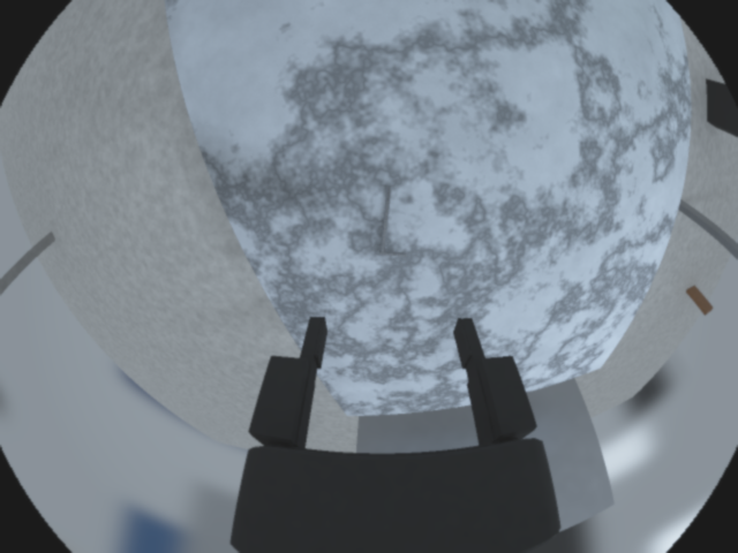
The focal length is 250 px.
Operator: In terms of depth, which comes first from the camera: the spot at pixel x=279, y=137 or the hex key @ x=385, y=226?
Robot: the spot at pixel x=279, y=137
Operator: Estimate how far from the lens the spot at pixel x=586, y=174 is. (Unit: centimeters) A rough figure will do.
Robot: 16 cm
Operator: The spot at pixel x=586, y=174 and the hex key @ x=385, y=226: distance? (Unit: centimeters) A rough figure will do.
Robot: 20 cm
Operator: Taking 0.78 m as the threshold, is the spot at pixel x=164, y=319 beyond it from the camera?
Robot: yes
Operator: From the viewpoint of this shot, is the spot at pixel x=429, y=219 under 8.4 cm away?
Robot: no
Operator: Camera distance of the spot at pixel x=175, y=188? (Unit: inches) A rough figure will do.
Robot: 34 in
